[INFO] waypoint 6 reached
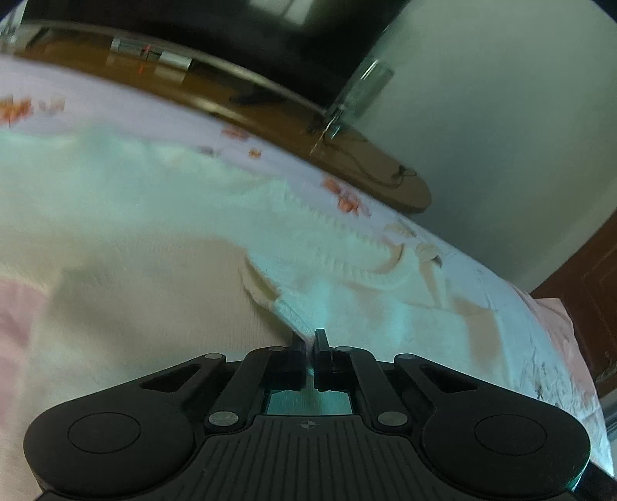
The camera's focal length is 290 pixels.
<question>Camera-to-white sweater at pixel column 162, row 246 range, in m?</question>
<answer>About 0.154 meters.</answer>
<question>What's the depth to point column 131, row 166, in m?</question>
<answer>About 0.178 meters.</answer>
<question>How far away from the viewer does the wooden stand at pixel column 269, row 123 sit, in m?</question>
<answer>About 0.615 meters.</answer>
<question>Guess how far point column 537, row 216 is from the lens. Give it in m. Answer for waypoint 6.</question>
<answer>About 1.165 meters.</answer>
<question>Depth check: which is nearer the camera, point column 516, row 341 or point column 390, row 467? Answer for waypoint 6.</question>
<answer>Point column 390, row 467.</answer>
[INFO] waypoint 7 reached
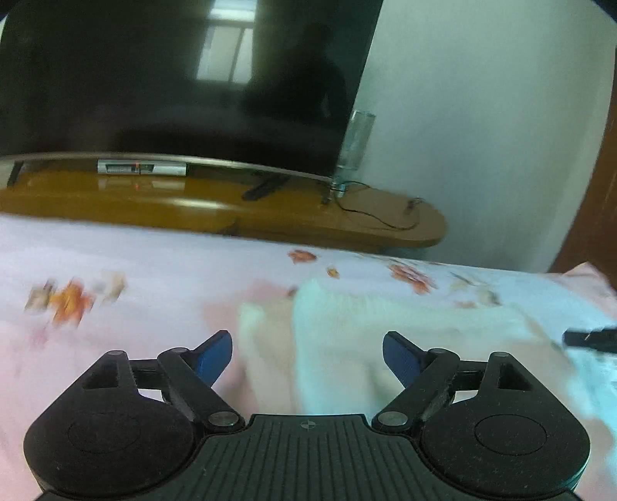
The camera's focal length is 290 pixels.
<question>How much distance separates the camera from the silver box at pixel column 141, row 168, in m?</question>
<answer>About 0.658 meters.</answer>
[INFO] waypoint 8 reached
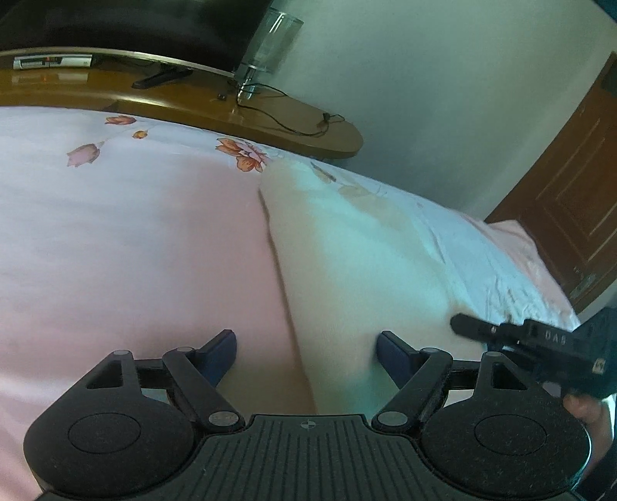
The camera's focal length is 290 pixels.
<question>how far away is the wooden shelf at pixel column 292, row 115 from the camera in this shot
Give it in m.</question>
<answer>About 0.757 meters.</answer>
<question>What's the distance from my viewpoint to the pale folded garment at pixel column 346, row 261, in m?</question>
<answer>About 0.170 meters.</answer>
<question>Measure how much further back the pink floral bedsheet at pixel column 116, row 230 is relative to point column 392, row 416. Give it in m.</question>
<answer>About 0.091 meters.</answer>
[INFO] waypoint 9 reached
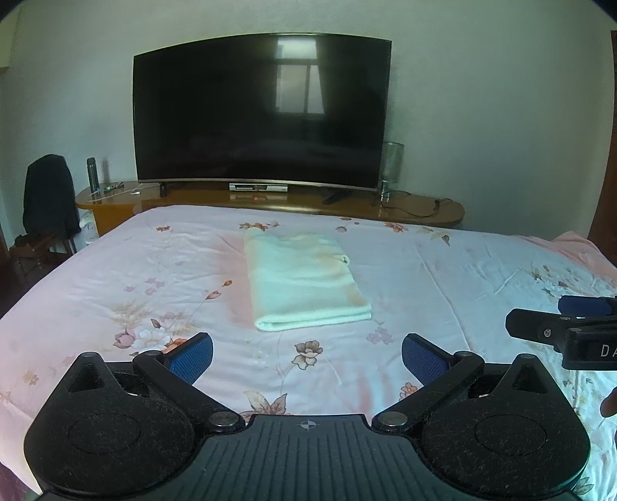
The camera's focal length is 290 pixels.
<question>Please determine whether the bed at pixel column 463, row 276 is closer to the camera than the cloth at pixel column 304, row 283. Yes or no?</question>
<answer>No.</answer>
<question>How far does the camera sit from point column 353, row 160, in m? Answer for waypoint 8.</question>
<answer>About 1.177 meters.</answer>
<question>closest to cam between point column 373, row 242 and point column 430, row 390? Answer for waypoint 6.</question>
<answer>Point column 430, row 390.</answer>
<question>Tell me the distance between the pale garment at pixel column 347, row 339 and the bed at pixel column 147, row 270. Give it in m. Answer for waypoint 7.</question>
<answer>About 0.202 meters.</answer>
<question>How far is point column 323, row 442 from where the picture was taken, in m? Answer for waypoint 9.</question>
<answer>About 0.054 meters.</answer>
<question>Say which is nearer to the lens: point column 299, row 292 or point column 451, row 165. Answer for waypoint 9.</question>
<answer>Point column 299, row 292.</answer>
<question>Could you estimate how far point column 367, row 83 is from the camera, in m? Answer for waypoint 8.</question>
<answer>About 0.920 meters.</answer>
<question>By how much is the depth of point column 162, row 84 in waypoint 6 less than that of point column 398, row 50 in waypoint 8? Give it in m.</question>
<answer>0.307 meters.</answer>
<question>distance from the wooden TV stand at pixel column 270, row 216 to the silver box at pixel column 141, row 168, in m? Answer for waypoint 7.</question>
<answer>About 0.399 meters.</answer>
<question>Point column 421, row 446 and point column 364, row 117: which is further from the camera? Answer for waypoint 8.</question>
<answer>Point column 364, row 117.</answer>
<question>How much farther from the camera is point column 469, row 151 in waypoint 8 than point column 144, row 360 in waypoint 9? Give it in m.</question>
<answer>1.167 meters.</answer>
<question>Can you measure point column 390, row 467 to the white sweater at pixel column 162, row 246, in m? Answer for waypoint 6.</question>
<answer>About 0.157 meters.</answer>
